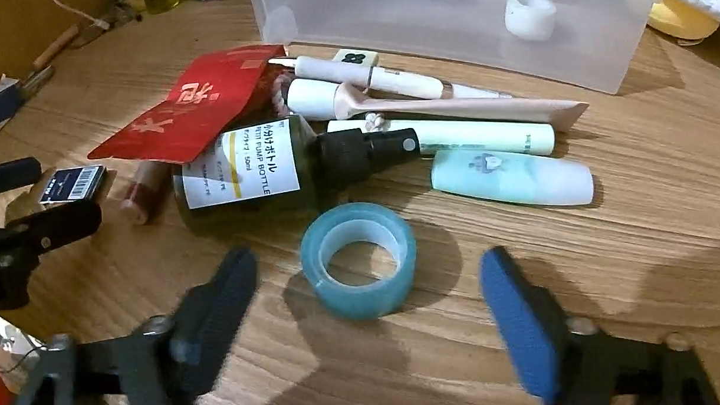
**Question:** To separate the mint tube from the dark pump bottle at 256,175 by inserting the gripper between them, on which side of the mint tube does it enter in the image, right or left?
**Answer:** left

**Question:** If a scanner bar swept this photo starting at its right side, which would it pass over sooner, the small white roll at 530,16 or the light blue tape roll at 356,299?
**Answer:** the small white roll

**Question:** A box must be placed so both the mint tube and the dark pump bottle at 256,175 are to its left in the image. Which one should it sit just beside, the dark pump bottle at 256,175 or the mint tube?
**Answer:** the mint tube

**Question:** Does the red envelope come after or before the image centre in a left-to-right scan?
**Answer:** before

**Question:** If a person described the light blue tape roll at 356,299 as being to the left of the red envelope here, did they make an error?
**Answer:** yes

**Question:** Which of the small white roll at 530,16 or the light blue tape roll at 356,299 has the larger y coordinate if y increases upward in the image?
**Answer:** the small white roll

